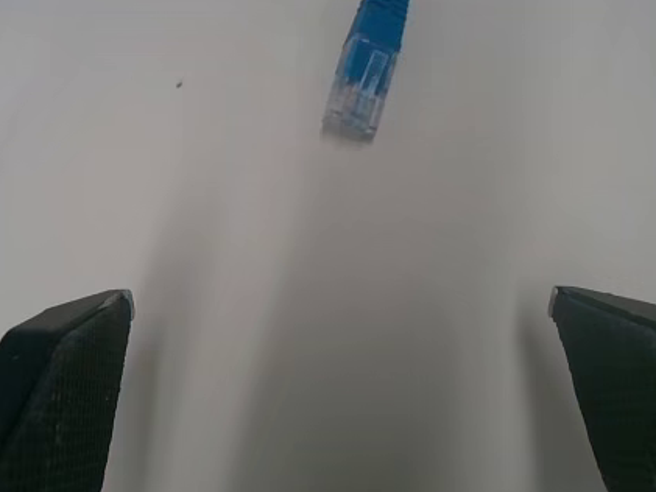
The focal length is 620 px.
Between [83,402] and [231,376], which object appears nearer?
[83,402]

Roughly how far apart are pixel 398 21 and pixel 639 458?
0.329 feet

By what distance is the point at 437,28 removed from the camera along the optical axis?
141 millimetres

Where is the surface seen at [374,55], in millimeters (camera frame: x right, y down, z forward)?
(10, -42, 136)

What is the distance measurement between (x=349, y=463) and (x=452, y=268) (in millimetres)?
42

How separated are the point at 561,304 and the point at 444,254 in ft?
0.087

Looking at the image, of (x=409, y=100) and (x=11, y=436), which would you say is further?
(x=409, y=100)

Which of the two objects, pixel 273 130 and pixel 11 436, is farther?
pixel 273 130

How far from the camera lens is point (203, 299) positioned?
127 millimetres

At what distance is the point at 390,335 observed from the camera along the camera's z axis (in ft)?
0.393

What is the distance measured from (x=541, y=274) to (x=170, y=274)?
7.5cm

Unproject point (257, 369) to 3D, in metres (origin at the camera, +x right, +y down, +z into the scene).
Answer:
(-0.014, 0.024, 0.120)

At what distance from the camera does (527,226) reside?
0.407 feet

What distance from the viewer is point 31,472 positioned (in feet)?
0.207

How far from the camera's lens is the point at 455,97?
135 millimetres

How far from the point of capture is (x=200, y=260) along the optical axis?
0.130 m

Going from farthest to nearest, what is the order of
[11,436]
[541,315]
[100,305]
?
[541,315]
[100,305]
[11,436]

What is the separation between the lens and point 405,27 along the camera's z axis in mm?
142

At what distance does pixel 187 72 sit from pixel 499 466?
4.29 inches

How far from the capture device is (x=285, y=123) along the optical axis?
5.45 inches

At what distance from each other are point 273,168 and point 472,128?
0.142ft

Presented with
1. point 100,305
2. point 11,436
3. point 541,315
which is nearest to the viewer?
point 11,436

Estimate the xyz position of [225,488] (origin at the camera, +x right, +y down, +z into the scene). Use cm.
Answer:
(-1.9, 4.5, 11.2)
